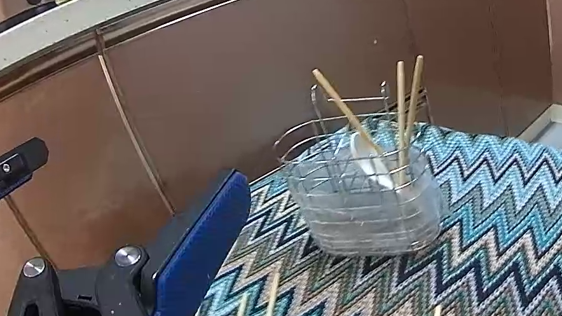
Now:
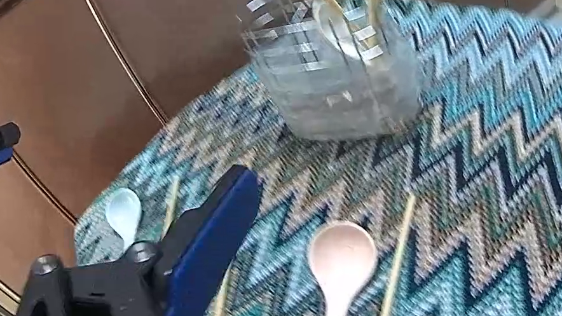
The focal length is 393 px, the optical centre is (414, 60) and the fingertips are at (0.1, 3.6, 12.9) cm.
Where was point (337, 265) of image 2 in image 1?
out of view
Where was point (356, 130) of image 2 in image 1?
[383, 248]
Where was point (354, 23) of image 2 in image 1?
[388, 158]
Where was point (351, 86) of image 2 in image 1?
[382, 212]
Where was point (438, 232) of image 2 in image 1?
out of view
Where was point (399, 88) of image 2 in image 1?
[424, 216]
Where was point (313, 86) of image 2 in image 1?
[344, 208]
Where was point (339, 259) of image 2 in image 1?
out of view
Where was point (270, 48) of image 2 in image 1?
[308, 175]
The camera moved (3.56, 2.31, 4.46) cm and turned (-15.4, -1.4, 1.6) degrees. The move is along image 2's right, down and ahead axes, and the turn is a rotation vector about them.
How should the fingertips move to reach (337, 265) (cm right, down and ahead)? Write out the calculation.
Match in image 1: out of view, so can't triangulate
Estimated depth ≈ 24.8 cm
Right of the camera ≈ -5.5 cm
Down from the camera ≈ 14.5 cm
From the fingertips = (right, down, depth) - fingertips = (-5.5, 14.5, 24.8) - (0.1, 3.6, 12.9) = (-5.6, 10.9, 11.9) cm
Is that point where the fingertips would close? no
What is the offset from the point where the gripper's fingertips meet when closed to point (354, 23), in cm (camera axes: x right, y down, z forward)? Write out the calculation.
Match in image 1: (388, 158)
Lens distortion: small
Corrected for the turn = (388, 158) rotated by (15.4, 1.4, -1.6) degrees = (400, 51)
Shift in x = 400 - 354 = 46 px
Pixels from centre = 400 - 414 = -14 px
Depth = (focal length × move right - pixels from centre × move ahead) / shift = (393 × 3.56 - (-14) × 4.46) / 46 = (1399.08 - (-62.44)) / 46 = 1461.52 / 46 = 31.8 cm
Right of the camera = (x - centre x) × depth / focal length = (354 - 414) × 31.8 / 393 = -4.9 cm
Down from the camera = (y - centre y) × depth / focal length = (23 - 60) × 31.8 / 393 = -3.0 cm
From the fingertips = (right, down, depth) - fingertips = (-4.9, -3.0, 31.8) - (0.1, 3.6, 12.9) = (-5.0, -6.6, 18.9) cm
Is that point where the fingertips would close? no
